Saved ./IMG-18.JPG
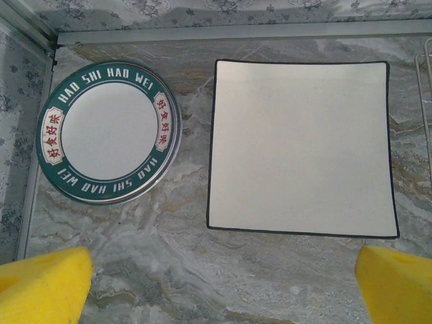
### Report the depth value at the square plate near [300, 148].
Approx. 346 mm

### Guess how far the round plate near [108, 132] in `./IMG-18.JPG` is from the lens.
Approx. 349 mm

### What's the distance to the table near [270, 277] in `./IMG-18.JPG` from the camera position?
Approx. 324 mm

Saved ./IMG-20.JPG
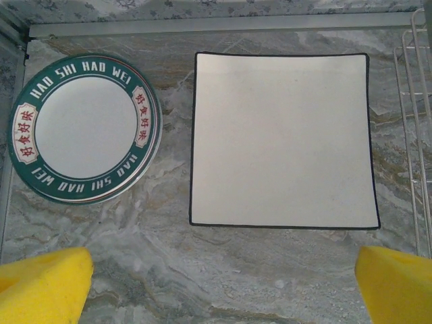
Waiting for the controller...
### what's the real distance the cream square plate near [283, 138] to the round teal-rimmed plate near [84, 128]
Approx. 255 mm

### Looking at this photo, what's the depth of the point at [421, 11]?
Approx. 365 mm

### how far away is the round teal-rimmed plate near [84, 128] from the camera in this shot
Approx. 334 mm

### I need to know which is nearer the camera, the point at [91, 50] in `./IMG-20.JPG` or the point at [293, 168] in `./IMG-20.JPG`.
The point at [293, 168] in `./IMG-20.JPG`

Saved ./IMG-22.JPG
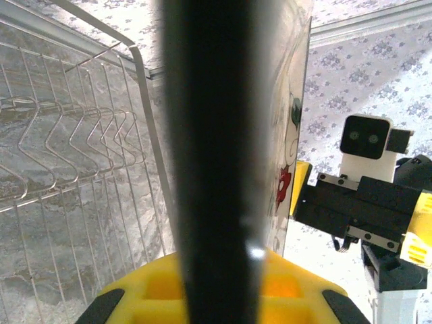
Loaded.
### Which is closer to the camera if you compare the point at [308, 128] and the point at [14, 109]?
The point at [14, 109]

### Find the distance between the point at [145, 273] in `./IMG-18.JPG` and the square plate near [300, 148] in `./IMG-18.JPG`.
Approx. 258 mm

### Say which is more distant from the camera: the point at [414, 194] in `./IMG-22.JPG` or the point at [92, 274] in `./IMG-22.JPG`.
The point at [92, 274] in `./IMG-22.JPG`

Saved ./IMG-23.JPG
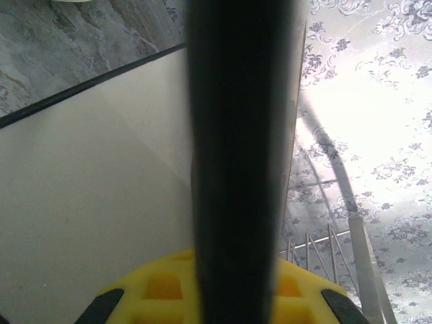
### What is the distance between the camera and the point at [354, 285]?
Approx. 473 mm

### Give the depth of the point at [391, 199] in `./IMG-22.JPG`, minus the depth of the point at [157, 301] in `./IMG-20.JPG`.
-79 mm

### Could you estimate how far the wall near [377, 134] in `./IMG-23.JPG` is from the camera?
Approx. 320 mm

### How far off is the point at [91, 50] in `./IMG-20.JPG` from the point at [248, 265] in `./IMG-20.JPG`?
Approx. 371 mm

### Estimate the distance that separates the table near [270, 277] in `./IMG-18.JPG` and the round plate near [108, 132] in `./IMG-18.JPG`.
Approx. 278 mm

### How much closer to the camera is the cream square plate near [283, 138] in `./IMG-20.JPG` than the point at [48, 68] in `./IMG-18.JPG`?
116 mm

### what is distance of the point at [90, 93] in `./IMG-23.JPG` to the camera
Approx. 158 mm

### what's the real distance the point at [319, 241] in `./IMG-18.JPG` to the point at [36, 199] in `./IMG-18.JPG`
Approx. 389 mm

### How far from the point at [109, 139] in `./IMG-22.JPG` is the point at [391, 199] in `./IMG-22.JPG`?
Approx. 442 mm

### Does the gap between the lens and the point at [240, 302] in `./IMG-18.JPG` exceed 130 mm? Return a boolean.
True

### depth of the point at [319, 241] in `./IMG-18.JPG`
Approx. 326 mm

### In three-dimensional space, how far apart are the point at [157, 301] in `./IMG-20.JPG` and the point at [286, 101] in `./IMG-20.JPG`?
Approx. 302 mm

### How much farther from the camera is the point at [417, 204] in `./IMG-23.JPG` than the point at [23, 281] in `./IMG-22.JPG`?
74 mm

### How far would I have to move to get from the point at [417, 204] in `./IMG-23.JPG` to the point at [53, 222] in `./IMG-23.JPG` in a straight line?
Approx. 419 mm

